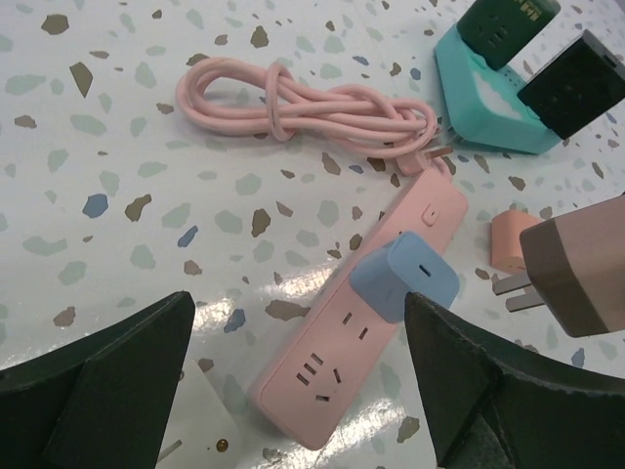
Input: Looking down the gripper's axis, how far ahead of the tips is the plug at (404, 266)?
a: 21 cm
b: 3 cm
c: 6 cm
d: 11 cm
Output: b
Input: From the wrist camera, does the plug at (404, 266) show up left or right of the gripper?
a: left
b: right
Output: b
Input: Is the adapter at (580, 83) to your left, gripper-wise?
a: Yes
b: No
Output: b
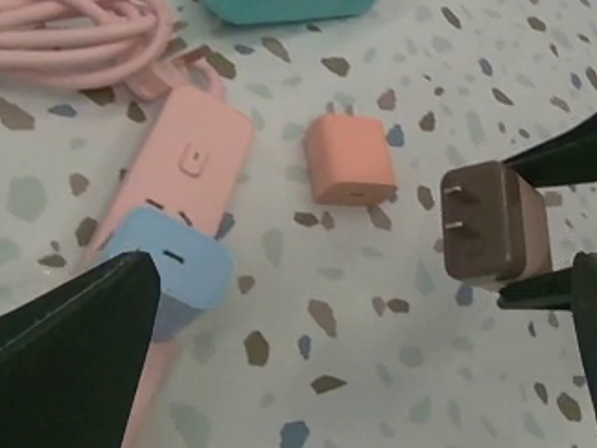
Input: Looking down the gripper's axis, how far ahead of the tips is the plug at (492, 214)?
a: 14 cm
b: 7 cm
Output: b
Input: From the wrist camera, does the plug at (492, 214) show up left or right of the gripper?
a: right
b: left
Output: a
